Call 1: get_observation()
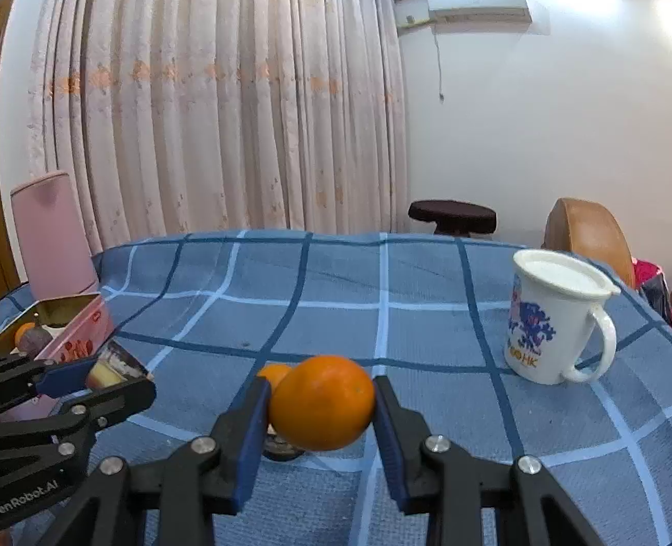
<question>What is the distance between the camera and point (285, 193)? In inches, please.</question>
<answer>The depth of point (285, 193) is 62.0 inches.</answer>
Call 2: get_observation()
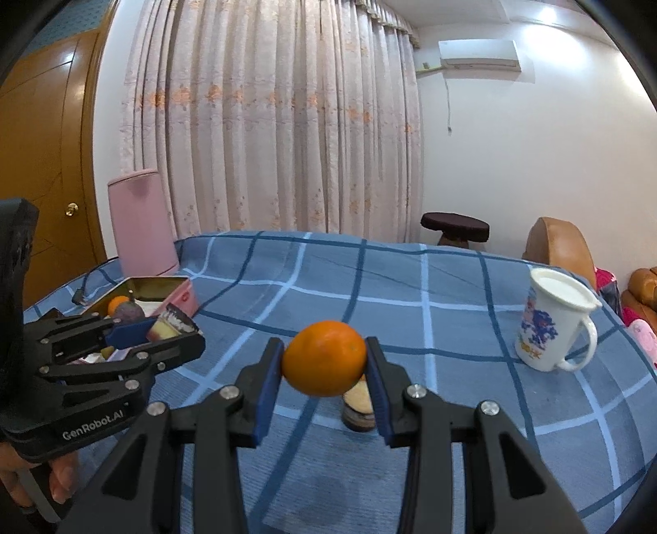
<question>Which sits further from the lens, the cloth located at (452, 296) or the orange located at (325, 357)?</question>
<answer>Looking at the orange located at (325, 357) and the cloth located at (452, 296), the one further back is the cloth.</answer>
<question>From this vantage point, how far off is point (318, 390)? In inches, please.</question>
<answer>The camera sees point (318, 390) at a depth of 3.9 inches.</answer>
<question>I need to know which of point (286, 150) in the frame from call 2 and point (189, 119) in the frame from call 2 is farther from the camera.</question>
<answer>Of point (286, 150) in the frame from call 2 and point (189, 119) in the frame from call 2, the more remote from the camera is point (286, 150) in the frame from call 2.</answer>
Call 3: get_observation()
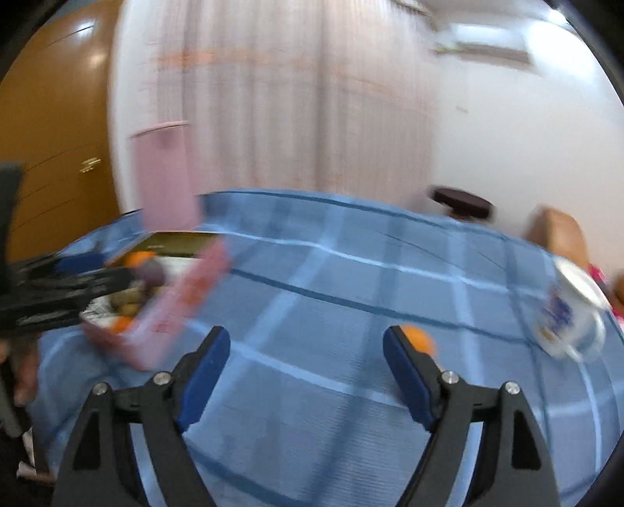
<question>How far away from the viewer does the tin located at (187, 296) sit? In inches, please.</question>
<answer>The estimated depth of the tin located at (187, 296) from the camera is 9.1 inches.</answer>
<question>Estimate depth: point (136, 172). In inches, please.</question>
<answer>The z-distance from the camera to point (136, 172) is 13.9 inches.</answer>
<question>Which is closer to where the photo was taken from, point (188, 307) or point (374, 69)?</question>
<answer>Between point (374, 69) and point (188, 307), the nearer to the camera turns out to be point (188, 307).</answer>
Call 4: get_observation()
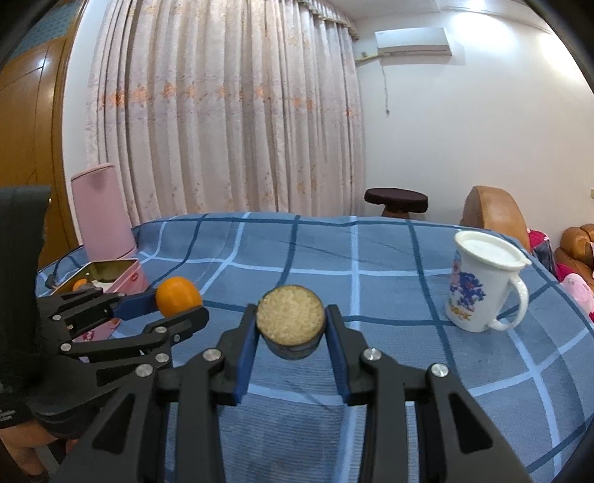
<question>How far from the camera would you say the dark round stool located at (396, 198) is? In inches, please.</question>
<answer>The dark round stool located at (396, 198) has a depth from the camera of 72.2 inches.</answer>
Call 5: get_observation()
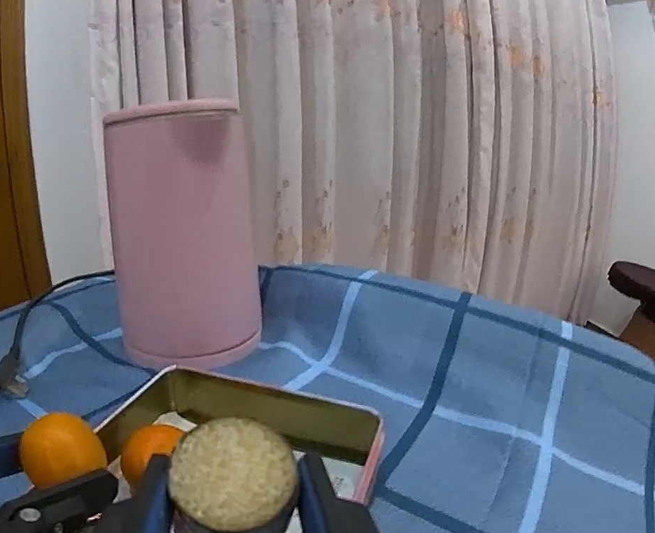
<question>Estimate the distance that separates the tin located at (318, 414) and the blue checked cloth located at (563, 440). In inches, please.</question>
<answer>Taking depth into account, the tin located at (318, 414) and the blue checked cloth located at (563, 440) are 8.0 inches apart.</answer>
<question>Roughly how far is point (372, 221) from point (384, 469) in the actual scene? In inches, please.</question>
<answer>Measured point to point, point (372, 221) and point (384, 469) are 41.8 inches apart.</answer>
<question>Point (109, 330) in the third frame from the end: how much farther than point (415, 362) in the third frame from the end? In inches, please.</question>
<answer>The distance from the camera to point (109, 330) in the third frame from the end minus the distance to point (415, 362) in the third frame from the end comes out to 2.8 inches.</answer>
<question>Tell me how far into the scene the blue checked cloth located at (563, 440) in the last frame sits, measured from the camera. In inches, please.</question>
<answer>The z-distance from the camera to the blue checked cloth located at (563, 440) in the last frame is 11.2 inches.</answer>
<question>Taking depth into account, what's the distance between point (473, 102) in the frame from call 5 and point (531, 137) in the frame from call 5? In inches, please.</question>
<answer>The distance from point (473, 102) in the frame from call 5 to point (531, 137) in the frame from call 5 is 14.8 inches.</answer>
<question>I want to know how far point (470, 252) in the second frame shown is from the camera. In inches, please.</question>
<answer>By my estimate, point (470, 252) in the second frame shown is 14.6 inches from the camera.</answer>
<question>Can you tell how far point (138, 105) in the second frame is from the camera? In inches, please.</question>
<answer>Point (138, 105) in the second frame has a depth from the camera of 25.4 inches.</answer>
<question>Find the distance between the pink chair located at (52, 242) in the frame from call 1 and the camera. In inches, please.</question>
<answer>The estimated depth of the pink chair located at (52, 242) in the frame from call 1 from the camera is 13.8 inches.</answer>
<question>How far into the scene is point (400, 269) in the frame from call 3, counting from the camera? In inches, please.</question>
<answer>Measured from the camera, point (400, 269) in the frame from call 3 is 12.9 inches away.</answer>
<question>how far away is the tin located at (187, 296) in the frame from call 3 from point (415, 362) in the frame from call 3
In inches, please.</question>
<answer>The actual distance between point (415, 362) in the frame from call 3 and the tin located at (187, 296) in the frame from call 3 is close to 8.8 inches.</answer>
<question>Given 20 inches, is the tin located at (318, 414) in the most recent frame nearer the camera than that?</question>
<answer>Yep.</answer>
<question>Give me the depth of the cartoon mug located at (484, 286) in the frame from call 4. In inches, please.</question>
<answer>The cartoon mug located at (484, 286) in the frame from call 4 lies at roughly 6.8 inches from the camera.</answer>
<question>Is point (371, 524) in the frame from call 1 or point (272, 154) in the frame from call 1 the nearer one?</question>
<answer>Of point (371, 524) in the frame from call 1 and point (272, 154) in the frame from call 1, nearest the camera position is point (371, 524) in the frame from call 1.</answer>
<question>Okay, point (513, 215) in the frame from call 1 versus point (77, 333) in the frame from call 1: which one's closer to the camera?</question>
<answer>Checking point (513, 215) in the frame from call 1 against point (77, 333) in the frame from call 1, the one with less depth is point (77, 333) in the frame from call 1.</answer>
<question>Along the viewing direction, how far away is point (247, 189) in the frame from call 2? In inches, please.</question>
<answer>The scene depth at point (247, 189) in the frame from call 2 is 48.9 inches.</answer>
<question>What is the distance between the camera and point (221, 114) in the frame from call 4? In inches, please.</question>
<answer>The scene depth at point (221, 114) in the frame from call 4 is 45.1 inches.</answer>
